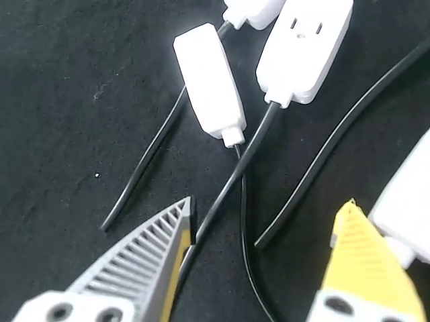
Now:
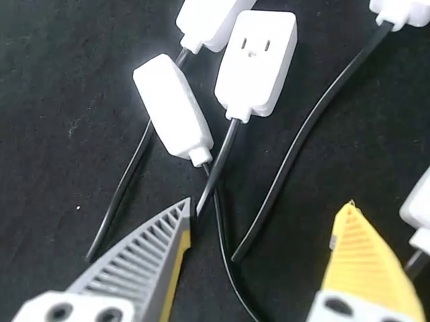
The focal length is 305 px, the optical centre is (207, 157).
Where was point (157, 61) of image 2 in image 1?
[201, 30]
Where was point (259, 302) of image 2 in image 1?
[278, 292]
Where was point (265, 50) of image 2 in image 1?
[316, 33]
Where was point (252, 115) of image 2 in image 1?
[292, 101]
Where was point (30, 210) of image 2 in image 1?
[46, 172]
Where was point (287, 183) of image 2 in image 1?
[320, 175]
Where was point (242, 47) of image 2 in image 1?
[291, 27]
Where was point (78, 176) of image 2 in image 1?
[100, 143]
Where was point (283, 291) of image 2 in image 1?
[304, 283]
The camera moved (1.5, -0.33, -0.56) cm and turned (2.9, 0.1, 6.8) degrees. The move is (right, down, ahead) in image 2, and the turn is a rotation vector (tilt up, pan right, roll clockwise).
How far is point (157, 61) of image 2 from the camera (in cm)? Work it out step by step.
Same point in image 1: (201, 30)
Lens distortion: small
Corrected for the turn = (201, 30) rotated by (-2.9, -0.1, -6.8) degrees = (187, 49)
Parallax in x = 187 - 157 = 30 px
Pixels from centre = 187 - 207 = -20 px
Depth = (focal length × move right - pixels from centre × move ahead) / parallax = (305 × 1.5 - (-20) × (-0.56)) / 30 = (457.5 - 11.2) / 30 = 446.3 / 30 = 14.9 cm
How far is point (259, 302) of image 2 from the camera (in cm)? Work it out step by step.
Same point in image 1: (278, 292)
Lens distortion: small
Corrected for the turn = (278, 292) rotated by (-2.9, -0.1, -6.8) degrees = (296, 301)
Parallax in x = 296 - 259 = 37 px
Pixels from centre = 296 - 207 = 89 px
Depth = (focal length × move right - pixels from centre × move ahead) / parallax = (305 × 1.5 - 89 × (-0.56)) / 37 = (457.5 - (-49.84)) / 37 = 507.34 / 37 = 13.7 cm
